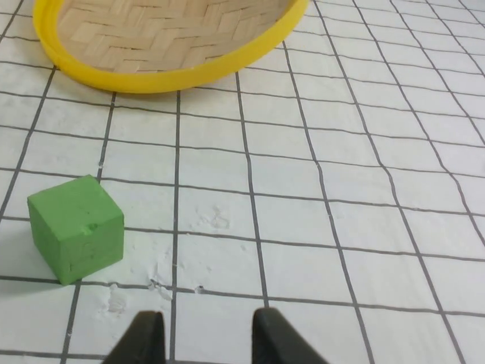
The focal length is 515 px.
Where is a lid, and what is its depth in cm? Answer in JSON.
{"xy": [165, 39], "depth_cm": 41.5}
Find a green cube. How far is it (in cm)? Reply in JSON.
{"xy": [76, 227], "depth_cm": 23.6}
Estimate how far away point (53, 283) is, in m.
0.255
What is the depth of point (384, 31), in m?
0.526
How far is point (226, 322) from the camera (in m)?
0.251
